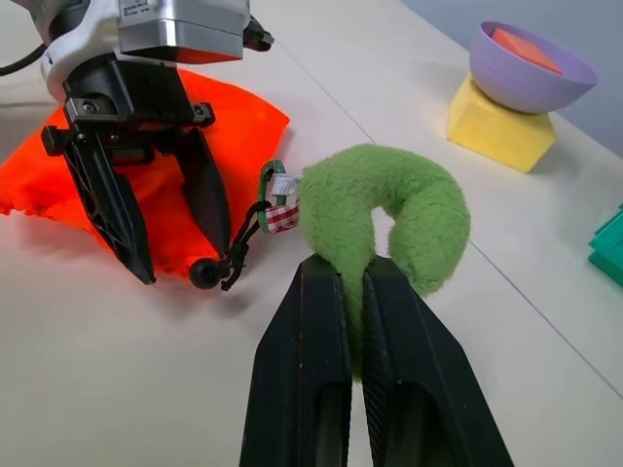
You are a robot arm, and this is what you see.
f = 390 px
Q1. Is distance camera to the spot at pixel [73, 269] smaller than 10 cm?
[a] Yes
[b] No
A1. b

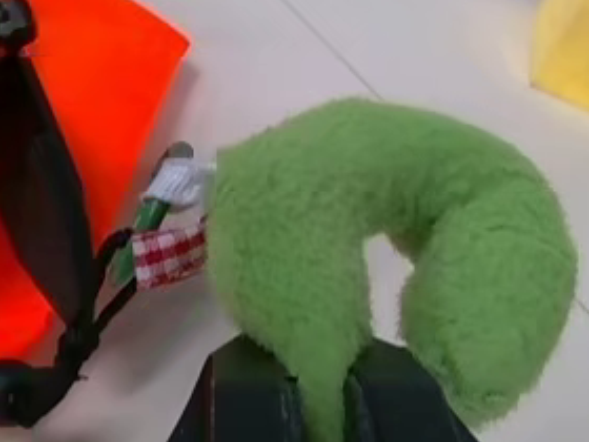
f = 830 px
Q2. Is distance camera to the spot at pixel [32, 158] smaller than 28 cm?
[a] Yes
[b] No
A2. a

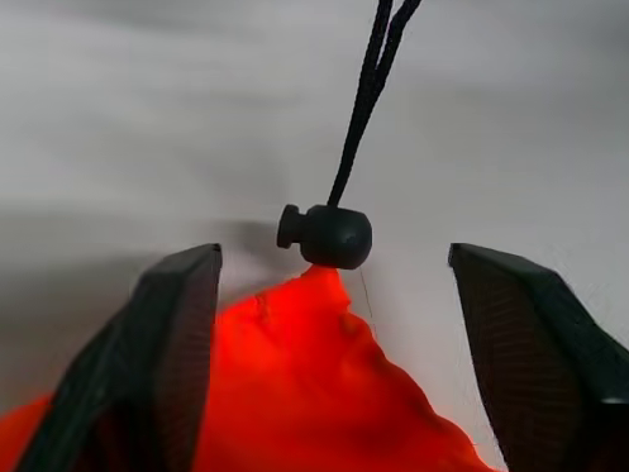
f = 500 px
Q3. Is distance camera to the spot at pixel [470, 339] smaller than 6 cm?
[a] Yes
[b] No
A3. b

